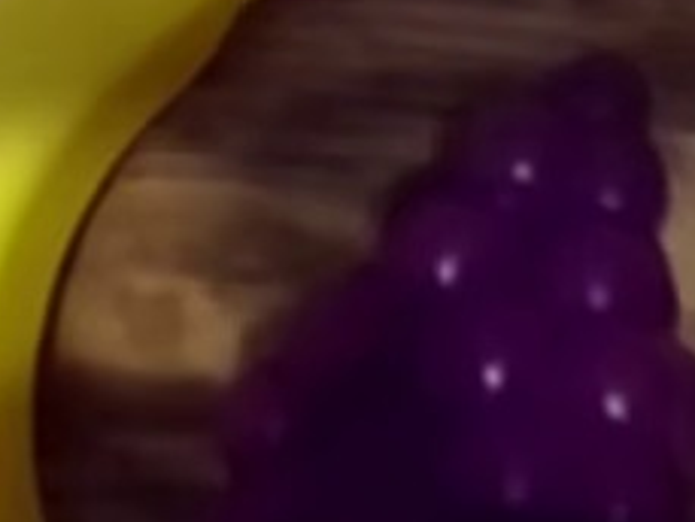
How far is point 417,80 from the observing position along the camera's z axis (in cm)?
18.6

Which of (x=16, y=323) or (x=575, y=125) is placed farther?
(x=16, y=323)

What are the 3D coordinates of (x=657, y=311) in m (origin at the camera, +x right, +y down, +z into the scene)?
(0.039, 0.006, 0.145)

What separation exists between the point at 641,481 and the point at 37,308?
0.096 meters

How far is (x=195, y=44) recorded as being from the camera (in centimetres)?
17.8

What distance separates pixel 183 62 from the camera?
0.585 ft

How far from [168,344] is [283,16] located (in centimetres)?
5.6

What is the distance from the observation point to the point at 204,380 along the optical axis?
7.57 inches

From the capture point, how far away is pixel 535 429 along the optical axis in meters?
0.137

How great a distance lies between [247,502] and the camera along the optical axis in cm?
15.0

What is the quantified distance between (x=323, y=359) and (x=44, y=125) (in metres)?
0.055

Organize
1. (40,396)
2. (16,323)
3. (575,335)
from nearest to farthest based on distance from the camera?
(575,335) → (16,323) → (40,396)

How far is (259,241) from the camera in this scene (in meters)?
0.190

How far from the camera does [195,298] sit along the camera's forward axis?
0.192 m

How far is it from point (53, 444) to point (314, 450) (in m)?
0.070

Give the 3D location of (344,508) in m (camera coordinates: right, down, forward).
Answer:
(-0.001, 0.030, 0.142)

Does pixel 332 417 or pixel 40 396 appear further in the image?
pixel 40 396

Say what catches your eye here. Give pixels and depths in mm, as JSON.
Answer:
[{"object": "grapes", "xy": [468, 487], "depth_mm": 137}]
